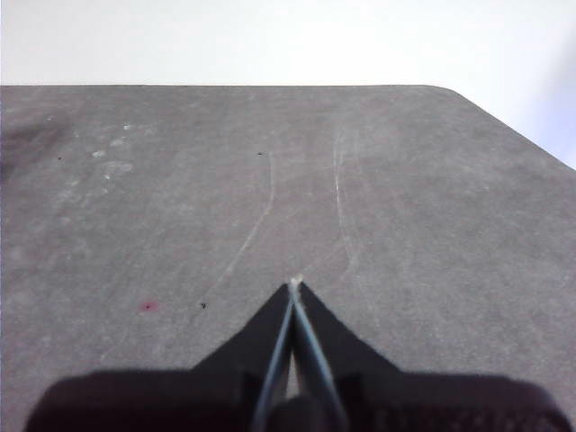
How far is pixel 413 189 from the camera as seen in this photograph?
44.0 cm

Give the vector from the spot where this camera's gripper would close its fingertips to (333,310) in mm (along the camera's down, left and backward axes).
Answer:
(42, -27, -154)

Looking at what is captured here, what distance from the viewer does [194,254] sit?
1.087 feet

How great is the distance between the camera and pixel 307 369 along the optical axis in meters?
0.099

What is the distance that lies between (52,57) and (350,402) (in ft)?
2.528

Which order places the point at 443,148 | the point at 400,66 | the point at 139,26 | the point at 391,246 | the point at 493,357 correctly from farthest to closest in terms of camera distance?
the point at 400,66 > the point at 139,26 > the point at 443,148 > the point at 391,246 > the point at 493,357

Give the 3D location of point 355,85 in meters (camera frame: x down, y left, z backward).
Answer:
(-0.239, -0.112, -0.748)

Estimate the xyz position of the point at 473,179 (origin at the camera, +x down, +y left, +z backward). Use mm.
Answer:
(-40, -204, -465)

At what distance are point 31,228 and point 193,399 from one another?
0.365m

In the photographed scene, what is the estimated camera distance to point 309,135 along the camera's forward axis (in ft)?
1.808

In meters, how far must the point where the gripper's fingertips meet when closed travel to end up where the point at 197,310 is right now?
0.168

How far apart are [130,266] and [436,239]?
0.259 meters

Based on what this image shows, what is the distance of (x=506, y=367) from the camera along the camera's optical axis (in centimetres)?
25.6

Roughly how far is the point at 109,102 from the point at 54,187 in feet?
0.865

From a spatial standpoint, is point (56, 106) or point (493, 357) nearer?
point (493, 357)

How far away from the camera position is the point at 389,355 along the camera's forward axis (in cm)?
25.8

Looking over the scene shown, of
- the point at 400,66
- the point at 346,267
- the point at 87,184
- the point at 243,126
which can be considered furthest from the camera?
the point at 400,66

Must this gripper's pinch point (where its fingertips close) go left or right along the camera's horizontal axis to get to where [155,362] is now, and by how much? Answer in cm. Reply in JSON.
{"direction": "left", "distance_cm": 8.4}

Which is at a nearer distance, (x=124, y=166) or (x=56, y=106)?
(x=124, y=166)

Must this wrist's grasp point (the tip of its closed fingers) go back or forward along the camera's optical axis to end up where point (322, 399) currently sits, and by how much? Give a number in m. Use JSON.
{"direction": "back", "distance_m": 0.051}

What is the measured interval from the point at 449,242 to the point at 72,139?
0.452 meters

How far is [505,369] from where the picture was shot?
0.255m

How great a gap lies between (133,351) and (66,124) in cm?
41.0

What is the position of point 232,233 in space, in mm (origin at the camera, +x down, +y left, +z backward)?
(17, 55, -358)

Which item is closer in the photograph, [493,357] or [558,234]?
[493,357]

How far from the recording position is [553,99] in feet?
2.680

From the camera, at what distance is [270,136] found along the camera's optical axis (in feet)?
1.777
